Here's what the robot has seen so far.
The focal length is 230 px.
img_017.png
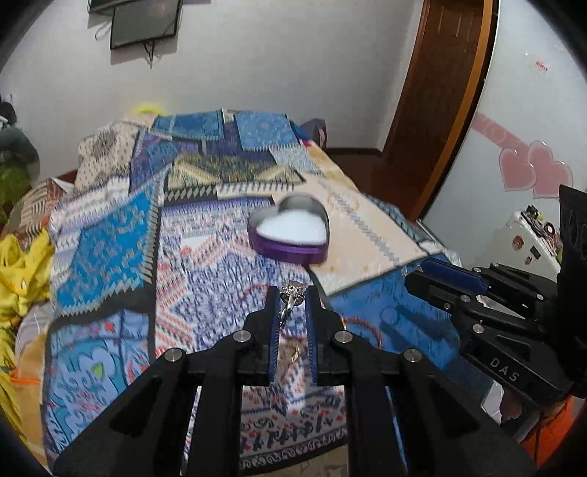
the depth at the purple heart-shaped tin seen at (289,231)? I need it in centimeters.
~26.7 cm

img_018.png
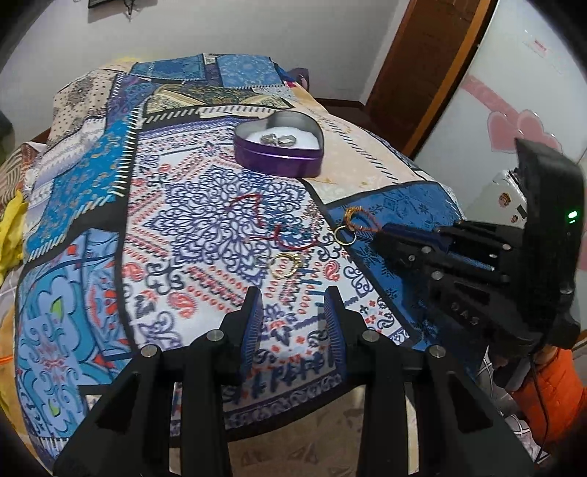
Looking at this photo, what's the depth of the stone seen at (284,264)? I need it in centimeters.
~16.1 cm

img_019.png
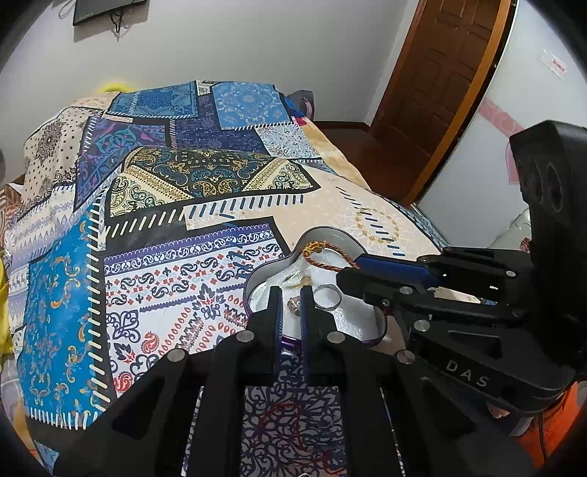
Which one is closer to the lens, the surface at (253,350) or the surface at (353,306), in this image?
The surface at (253,350)

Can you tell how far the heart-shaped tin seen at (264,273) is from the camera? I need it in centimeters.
~15.8 cm

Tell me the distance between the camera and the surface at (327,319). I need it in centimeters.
~9.3 cm

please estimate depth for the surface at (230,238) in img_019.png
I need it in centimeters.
~19.3 cm

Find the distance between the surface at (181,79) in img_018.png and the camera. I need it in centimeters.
~49.8 cm

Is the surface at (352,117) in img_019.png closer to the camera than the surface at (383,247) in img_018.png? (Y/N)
N

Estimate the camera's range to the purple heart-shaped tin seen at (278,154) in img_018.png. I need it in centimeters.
~20.6 cm

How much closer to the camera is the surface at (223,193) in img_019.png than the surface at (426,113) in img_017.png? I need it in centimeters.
126.0 cm

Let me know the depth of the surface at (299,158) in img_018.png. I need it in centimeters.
~20.9 cm

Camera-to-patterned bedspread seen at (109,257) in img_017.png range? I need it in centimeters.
~20.1 cm

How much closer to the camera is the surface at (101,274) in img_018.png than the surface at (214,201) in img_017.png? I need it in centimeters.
21.0 cm

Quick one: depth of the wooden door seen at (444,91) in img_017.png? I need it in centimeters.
~123.1 cm

